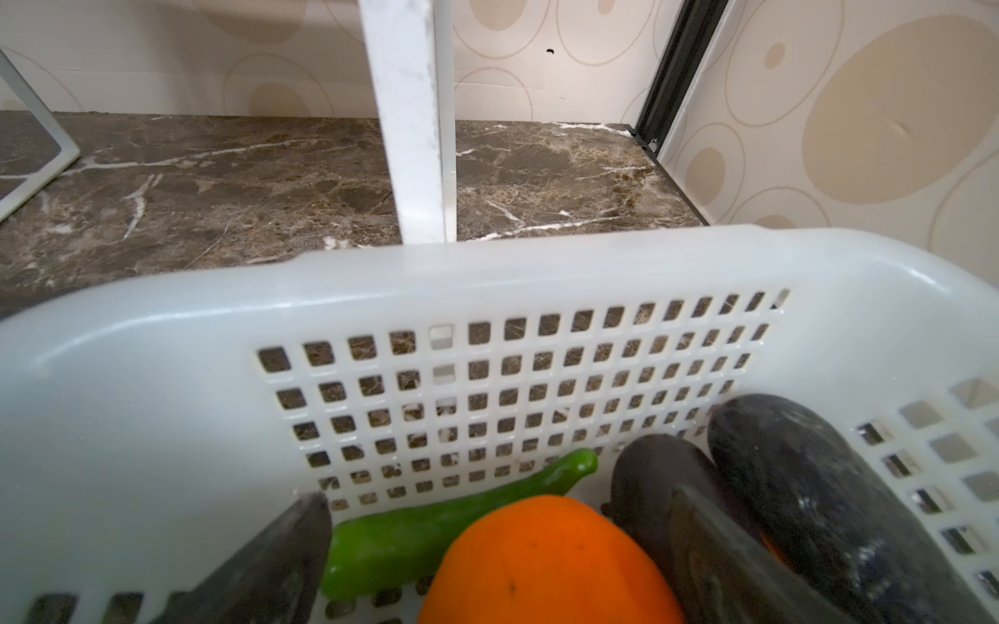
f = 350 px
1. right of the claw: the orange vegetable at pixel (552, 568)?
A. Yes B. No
A
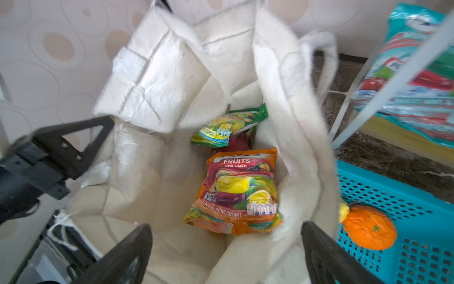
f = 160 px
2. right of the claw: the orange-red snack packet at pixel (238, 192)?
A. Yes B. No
A
